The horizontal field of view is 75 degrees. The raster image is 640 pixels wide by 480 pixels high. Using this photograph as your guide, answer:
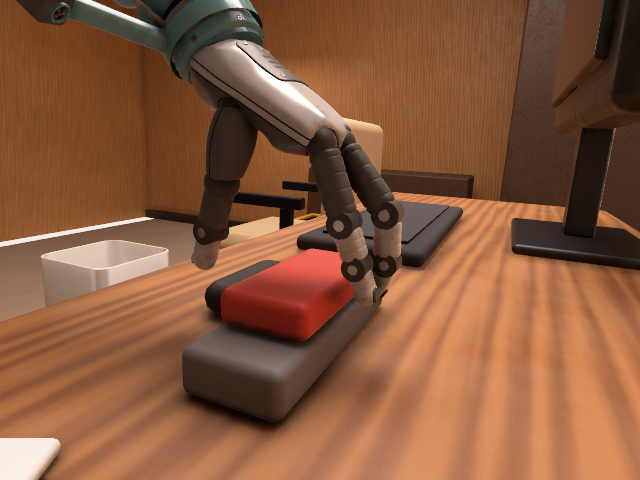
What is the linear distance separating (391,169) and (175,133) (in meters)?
2.319

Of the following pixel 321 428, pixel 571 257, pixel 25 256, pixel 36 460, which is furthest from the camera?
pixel 25 256

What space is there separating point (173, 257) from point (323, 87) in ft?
6.201

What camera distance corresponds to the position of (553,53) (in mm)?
2180

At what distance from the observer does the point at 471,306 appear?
1.190 ft

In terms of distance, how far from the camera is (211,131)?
0.240 meters

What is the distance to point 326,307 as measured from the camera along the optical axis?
0.778 ft

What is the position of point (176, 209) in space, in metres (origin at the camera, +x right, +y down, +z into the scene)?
(-1.552, -0.330, 4.524)

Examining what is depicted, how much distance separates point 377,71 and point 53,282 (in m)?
2.841

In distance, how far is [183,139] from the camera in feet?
14.146

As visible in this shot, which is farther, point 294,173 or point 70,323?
point 294,173

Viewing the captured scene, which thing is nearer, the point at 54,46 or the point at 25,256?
the point at 25,256

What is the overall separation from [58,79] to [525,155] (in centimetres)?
372.8

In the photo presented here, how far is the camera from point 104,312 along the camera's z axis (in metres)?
0.316

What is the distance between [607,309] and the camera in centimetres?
37.0

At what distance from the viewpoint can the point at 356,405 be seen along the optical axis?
0.711 feet

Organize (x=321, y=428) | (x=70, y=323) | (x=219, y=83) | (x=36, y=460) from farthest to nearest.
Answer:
1. (x=70, y=323)
2. (x=219, y=83)
3. (x=321, y=428)
4. (x=36, y=460)

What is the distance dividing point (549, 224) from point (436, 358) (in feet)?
1.835

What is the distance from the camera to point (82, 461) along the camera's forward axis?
0.171m

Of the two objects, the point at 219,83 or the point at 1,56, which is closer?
the point at 219,83

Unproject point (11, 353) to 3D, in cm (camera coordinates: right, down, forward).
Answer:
(-18.6, 6.8, 25.2)

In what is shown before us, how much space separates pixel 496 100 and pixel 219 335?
3.339 m

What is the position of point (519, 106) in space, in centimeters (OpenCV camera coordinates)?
(109.1, -73.0, 228.7)
